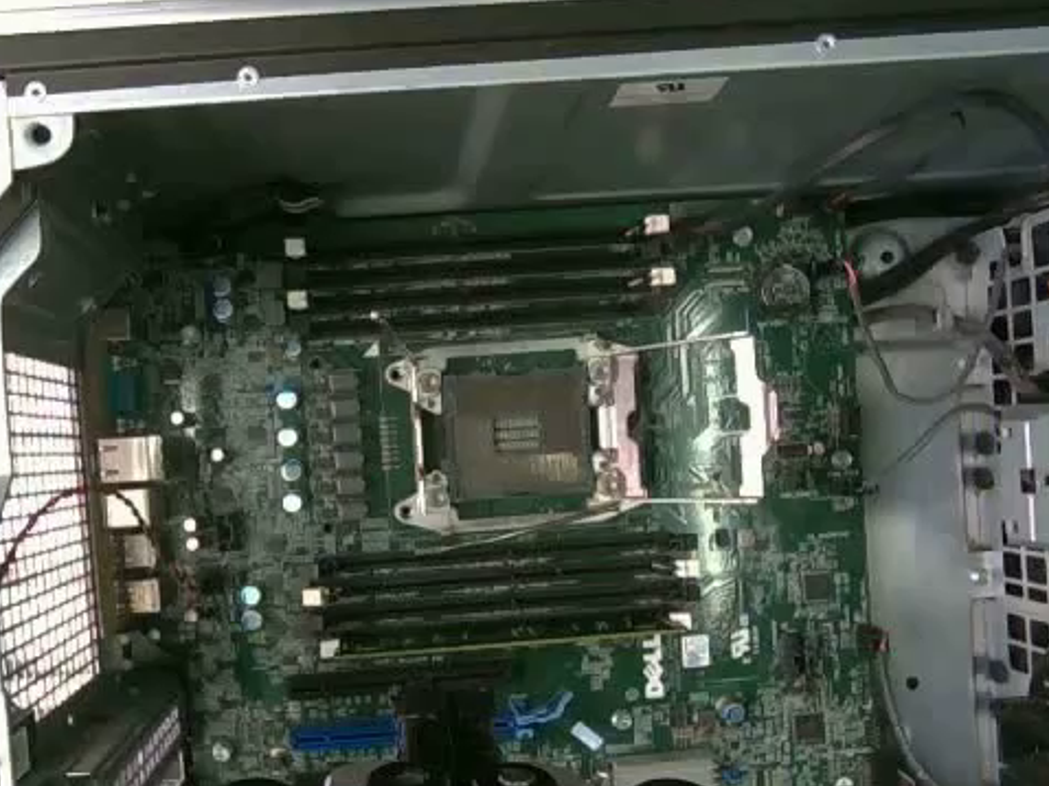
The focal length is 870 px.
1. Give me the range from the camera to the processor chip seen at [516, 429]. Round it.
35 centimeters
2. How wide do my fingers need to spread to hold the processor chip seen at [516, 429]? Round it.
6 centimeters
